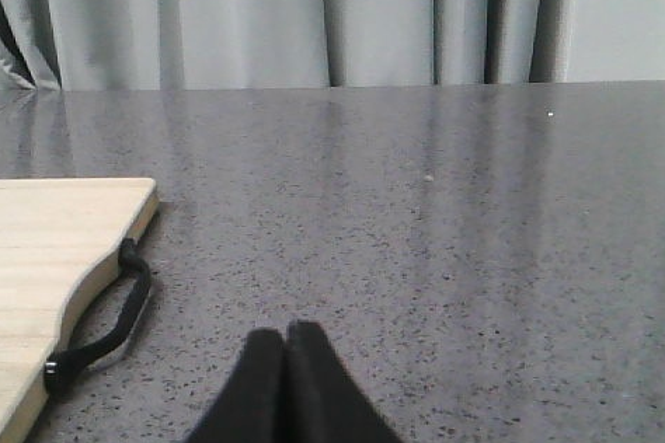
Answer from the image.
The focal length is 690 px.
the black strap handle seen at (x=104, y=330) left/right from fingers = 8.2 centimetres left.
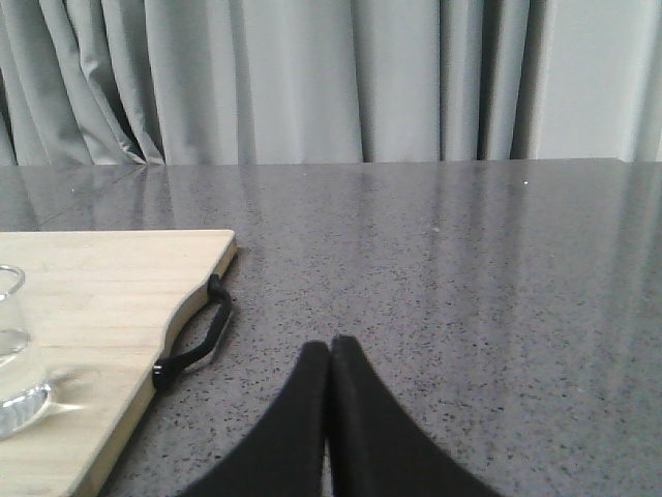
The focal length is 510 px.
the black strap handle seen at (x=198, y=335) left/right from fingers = 8.3 centimetres left.
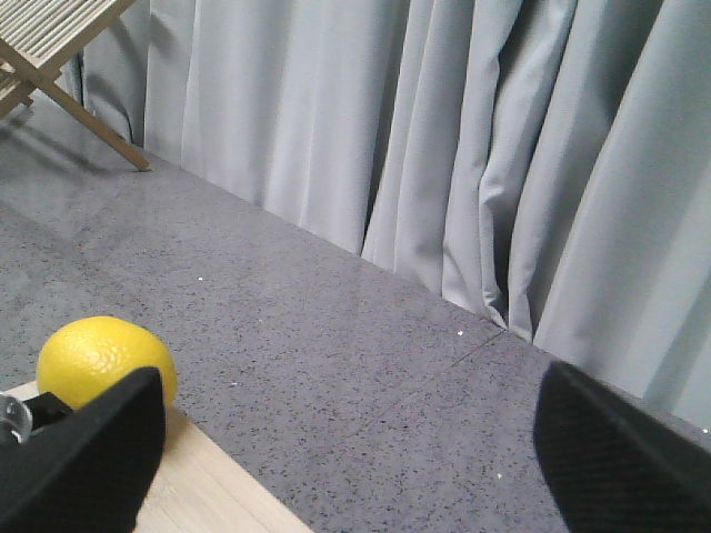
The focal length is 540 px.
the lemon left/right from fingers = 13.5 centimetres left.
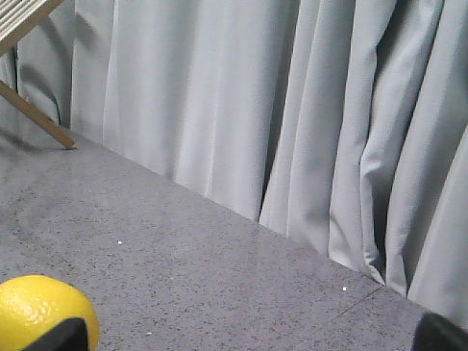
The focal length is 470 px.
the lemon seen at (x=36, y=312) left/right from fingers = 13.6 centimetres left.
